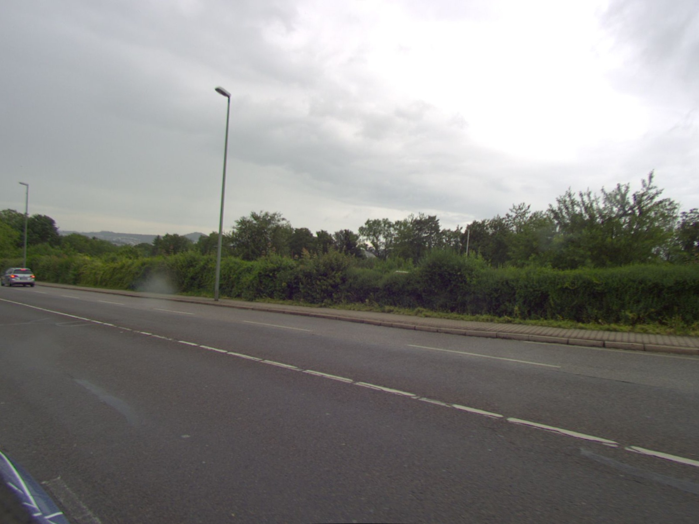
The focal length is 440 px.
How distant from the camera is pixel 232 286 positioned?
2376 cm

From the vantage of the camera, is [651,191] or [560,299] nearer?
[560,299]

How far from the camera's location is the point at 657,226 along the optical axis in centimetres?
1482

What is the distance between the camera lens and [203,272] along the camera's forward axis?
86.4 feet

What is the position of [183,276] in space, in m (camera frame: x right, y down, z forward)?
(-10.10, 0.88, 26.84)

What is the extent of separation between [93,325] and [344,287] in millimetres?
9235

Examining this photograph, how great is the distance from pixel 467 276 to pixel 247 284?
11755 mm

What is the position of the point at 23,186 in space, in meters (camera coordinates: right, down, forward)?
(-34.73, -7.84, 47.57)

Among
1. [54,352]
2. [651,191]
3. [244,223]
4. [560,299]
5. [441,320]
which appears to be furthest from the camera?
[244,223]

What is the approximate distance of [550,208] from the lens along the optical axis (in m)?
17.2

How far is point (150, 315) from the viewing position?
50.0ft

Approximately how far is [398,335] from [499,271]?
5.21 meters

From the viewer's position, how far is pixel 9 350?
8341 millimetres

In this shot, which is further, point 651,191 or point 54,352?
point 651,191

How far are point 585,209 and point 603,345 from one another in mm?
8113

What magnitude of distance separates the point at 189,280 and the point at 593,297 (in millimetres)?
21946

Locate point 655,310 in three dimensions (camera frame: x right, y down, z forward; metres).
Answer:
(8.26, 1.27, 11.51)

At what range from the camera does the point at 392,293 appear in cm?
1655

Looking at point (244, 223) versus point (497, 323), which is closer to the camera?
point (497, 323)

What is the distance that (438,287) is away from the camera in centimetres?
1531

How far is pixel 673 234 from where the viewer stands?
14.5 meters

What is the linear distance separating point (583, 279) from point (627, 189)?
5398 mm

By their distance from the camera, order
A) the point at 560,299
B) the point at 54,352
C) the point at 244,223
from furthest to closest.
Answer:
the point at 244,223
the point at 560,299
the point at 54,352
